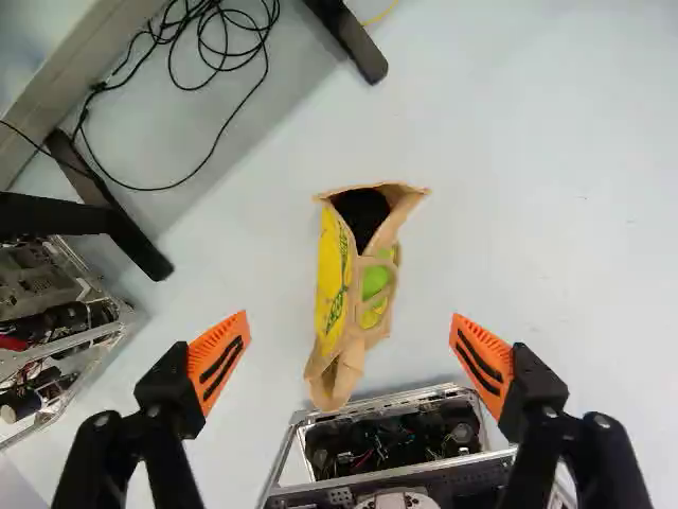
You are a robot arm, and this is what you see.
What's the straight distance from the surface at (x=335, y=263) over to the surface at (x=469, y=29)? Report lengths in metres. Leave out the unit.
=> 0.763
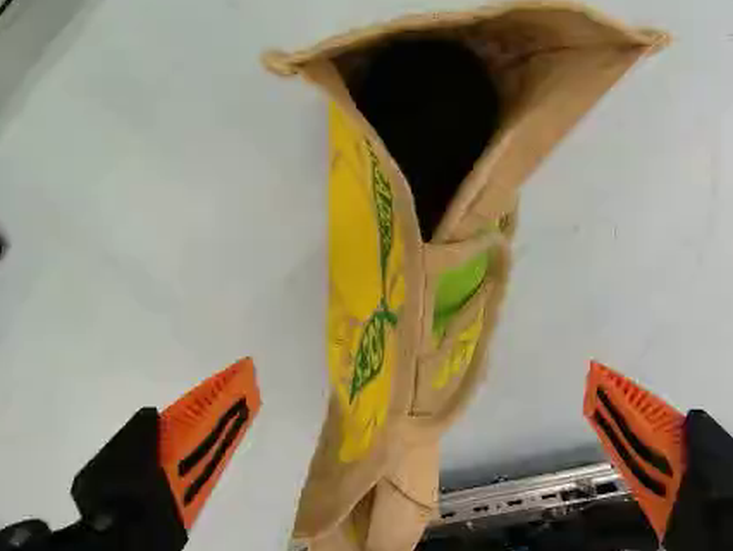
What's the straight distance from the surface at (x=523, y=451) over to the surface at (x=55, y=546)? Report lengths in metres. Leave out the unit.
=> 0.657
